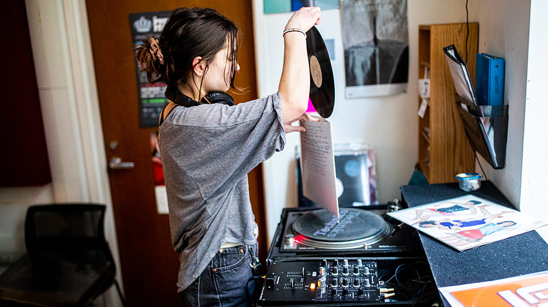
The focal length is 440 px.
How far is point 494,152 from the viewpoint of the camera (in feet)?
4.61

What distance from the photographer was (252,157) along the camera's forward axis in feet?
3.63

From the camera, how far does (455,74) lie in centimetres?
145

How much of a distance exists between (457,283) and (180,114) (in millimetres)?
762

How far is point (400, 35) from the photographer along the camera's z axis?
2086 mm

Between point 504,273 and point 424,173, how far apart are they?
1.07m

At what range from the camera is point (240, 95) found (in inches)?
92.0

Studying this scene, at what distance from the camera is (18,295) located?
2178 mm

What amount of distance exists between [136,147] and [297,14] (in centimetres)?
160

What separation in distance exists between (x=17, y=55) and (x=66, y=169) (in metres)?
0.66

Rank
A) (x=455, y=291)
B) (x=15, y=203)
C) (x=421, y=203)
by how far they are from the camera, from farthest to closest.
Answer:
(x=15, y=203) → (x=421, y=203) → (x=455, y=291)

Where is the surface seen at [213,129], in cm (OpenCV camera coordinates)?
(-15, -6, 107)

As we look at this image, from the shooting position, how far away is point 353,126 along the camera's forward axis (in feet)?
7.27

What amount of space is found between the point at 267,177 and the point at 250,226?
1.01m

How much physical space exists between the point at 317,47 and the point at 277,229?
62 cm

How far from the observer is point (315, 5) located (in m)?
2.07

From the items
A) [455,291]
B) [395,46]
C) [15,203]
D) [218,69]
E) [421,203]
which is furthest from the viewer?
[15,203]

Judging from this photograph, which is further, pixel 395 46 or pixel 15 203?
pixel 15 203

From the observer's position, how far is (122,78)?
2424 millimetres

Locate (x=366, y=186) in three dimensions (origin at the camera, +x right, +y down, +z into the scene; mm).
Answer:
(454, 163, 2146)

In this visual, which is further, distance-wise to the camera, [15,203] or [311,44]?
[15,203]

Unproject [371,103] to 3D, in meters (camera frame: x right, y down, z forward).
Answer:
(0.49, -0.25, 2.18)

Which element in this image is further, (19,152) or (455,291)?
(19,152)
